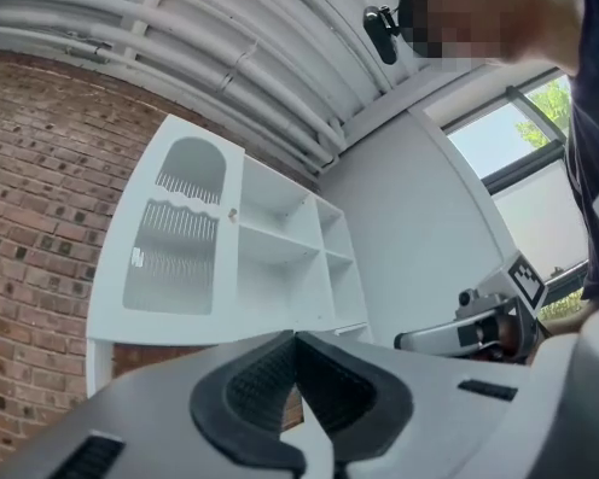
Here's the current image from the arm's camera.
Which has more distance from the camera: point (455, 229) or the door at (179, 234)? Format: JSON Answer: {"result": "point (455, 229)"}
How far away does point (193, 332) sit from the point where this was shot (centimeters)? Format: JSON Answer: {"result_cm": 30.7}
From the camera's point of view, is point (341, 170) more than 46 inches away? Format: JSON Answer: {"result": true}
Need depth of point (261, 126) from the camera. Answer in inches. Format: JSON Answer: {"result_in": 44.7}
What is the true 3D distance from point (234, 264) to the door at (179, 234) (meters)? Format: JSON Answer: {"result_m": 0.150}
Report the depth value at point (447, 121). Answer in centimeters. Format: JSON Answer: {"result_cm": 118.0}
